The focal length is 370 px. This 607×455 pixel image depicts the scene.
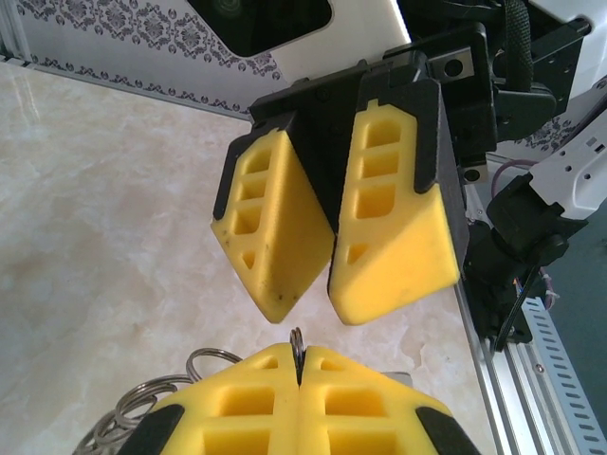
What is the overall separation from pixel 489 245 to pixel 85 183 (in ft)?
1.644

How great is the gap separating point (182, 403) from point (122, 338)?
12.48 inches

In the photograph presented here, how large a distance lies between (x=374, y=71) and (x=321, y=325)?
0.316m

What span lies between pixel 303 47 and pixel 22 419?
336mm

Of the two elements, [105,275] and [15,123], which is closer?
[105,275]

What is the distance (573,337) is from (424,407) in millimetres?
535

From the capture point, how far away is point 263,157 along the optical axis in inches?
5.21

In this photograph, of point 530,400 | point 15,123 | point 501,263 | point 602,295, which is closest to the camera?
point 530,400

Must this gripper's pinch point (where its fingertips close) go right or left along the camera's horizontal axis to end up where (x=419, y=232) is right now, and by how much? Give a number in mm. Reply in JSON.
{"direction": "right", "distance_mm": 29}

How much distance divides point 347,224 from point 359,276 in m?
0.015

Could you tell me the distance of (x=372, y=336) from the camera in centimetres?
40.4

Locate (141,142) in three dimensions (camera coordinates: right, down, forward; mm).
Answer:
(-218, -123, 520)

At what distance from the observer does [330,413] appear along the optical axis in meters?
0.072

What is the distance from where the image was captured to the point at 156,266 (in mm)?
398

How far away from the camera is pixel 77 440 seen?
0.931 ft

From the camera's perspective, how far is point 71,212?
41.7 centimetres

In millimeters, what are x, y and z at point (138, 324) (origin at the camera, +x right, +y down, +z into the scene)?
(-150, 89, 353)

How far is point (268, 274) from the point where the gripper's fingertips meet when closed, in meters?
0.028

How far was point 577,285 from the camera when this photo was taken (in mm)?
539

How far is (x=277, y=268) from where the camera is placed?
114mm

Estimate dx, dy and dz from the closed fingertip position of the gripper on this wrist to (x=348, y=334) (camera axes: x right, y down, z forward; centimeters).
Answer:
(5.4, 7.6, 30.5)

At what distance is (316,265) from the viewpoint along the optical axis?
0.456ft

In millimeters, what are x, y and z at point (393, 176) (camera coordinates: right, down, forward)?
(25, -14, 97)

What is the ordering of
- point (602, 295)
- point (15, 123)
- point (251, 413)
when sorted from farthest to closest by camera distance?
point (602, 295) → point (15, 123) → point (251, 413)

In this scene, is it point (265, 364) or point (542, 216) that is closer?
point (265, 364)

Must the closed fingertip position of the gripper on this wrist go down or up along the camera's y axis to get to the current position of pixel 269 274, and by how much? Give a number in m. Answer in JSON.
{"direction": "up", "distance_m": 0.021}

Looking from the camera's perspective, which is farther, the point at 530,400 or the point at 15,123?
the point at 15,123
